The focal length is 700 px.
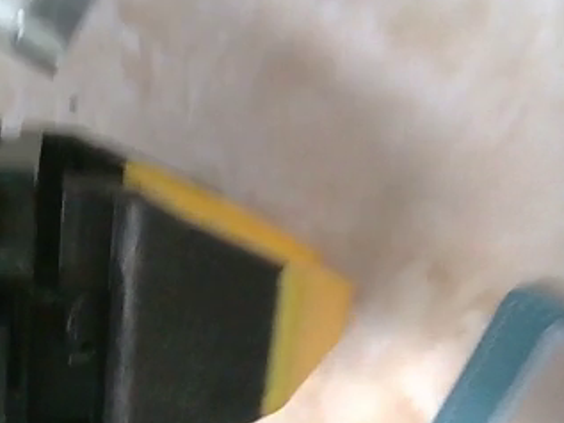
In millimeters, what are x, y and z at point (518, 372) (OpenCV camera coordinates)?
(57, 39, 166)

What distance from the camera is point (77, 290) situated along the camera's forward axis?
0.455ft

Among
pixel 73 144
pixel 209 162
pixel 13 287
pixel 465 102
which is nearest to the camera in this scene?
pixel 13 287

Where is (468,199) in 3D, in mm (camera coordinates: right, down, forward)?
(50, -3, 187)

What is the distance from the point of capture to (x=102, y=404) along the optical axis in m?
0.148

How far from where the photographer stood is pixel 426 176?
0.197m

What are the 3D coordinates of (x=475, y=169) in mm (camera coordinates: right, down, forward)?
(52, -11, 189)

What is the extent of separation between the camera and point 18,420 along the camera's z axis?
141 mm

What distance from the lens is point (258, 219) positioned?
0.740 ft

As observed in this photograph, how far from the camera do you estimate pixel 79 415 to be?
149 mm

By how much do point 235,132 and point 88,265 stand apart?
0.369 ft

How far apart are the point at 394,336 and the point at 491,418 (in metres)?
0.034

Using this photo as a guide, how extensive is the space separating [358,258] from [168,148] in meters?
0.092

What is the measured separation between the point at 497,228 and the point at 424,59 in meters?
0.058

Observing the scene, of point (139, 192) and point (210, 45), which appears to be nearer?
point (139, 192)

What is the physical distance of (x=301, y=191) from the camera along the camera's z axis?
0.219 meters

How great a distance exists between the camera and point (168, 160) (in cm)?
25.6

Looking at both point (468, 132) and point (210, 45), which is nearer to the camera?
point (468, 132)

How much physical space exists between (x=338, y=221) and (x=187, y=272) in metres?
0.077

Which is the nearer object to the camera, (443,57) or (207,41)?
(443,57)

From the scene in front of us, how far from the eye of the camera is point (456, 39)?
20.4 cm

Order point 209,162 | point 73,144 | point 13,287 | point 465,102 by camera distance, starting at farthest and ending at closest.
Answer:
point 209,162, point 465,102, point 73,144, point 13,287

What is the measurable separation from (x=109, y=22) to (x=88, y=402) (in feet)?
0.638
